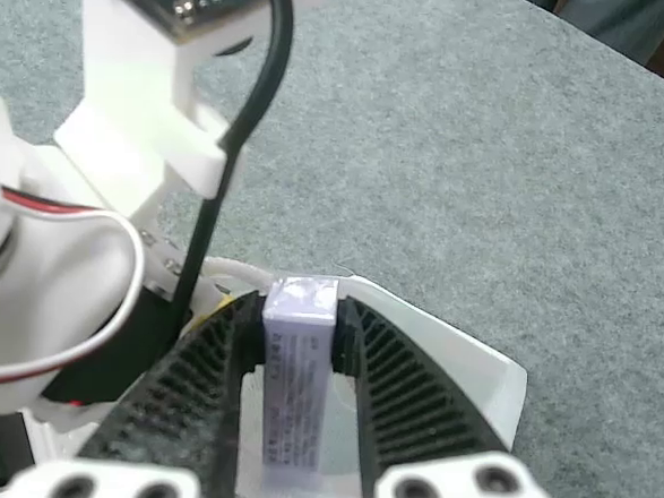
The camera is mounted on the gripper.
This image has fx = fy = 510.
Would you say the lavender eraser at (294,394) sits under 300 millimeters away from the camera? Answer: yes
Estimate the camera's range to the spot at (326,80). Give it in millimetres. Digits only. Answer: 414
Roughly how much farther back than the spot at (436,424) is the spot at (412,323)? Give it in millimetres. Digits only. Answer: 237
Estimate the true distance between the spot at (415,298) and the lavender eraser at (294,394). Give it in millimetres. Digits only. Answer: 209
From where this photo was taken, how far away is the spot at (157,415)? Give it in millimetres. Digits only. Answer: 91
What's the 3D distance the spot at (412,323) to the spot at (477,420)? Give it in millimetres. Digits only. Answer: 239
